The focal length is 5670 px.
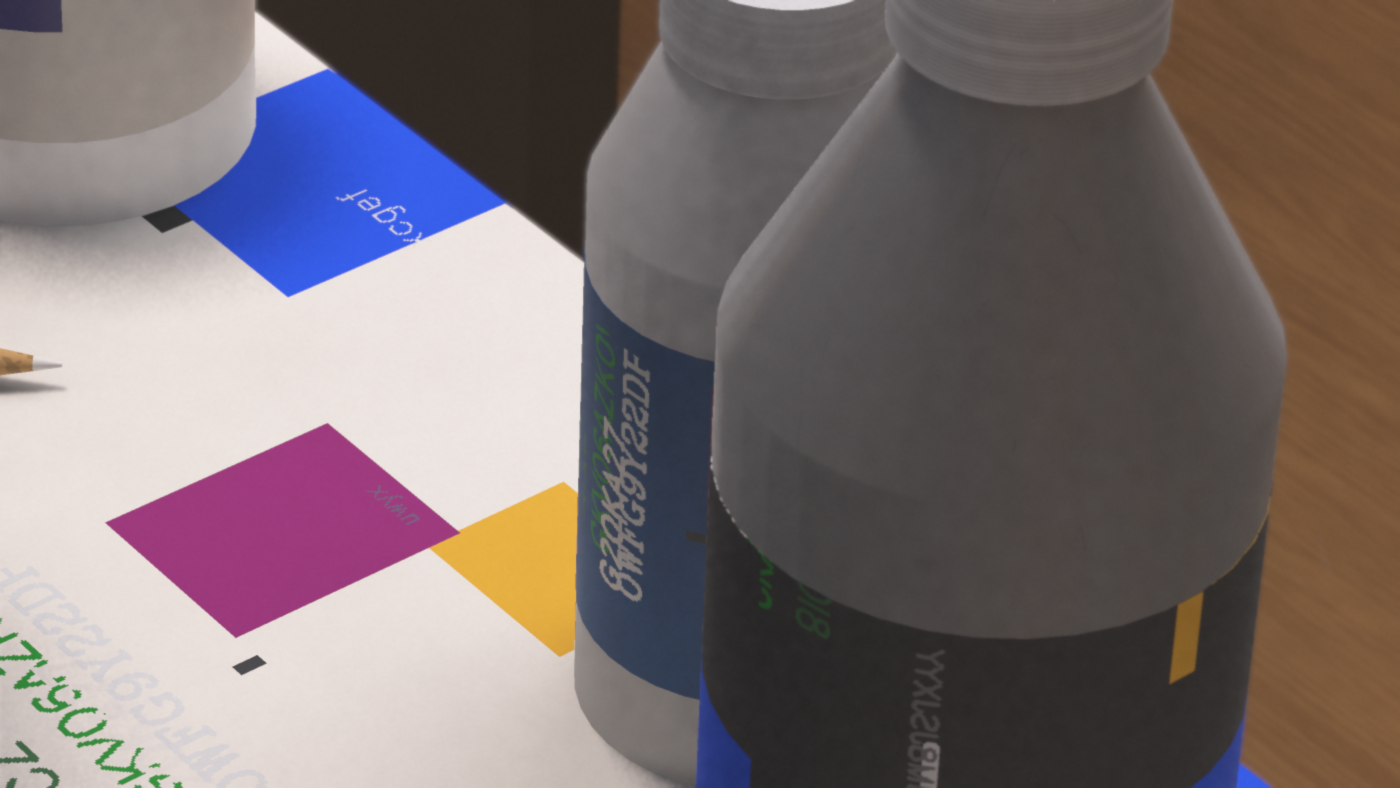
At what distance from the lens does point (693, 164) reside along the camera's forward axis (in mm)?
695

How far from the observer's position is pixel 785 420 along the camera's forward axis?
606 millimetres

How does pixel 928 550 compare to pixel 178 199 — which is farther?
pixel 178 199

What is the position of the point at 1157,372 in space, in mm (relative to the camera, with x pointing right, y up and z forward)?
(48, 2, 599)

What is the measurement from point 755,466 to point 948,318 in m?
0.031

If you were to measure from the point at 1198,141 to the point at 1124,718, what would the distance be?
5.795 ft

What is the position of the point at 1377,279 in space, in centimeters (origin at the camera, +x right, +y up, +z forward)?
(27.4, 4.6, 229.8)

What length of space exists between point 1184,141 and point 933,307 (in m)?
0.035

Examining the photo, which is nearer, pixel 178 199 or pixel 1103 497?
pixel 1103 497

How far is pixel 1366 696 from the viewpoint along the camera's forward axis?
2.088 metres

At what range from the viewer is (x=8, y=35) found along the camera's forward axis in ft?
2.696

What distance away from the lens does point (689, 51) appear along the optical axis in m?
0.691

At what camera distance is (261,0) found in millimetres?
1900

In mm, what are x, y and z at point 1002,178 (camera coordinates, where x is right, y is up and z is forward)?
(32, 22, 591)

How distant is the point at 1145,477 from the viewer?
0.600m

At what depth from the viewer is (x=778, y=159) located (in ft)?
2.272

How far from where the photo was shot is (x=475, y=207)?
0.849 m

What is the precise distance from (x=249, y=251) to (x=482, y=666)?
101 mm

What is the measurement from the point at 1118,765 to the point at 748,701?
42 mm

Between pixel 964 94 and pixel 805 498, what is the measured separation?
4.9 centimetres
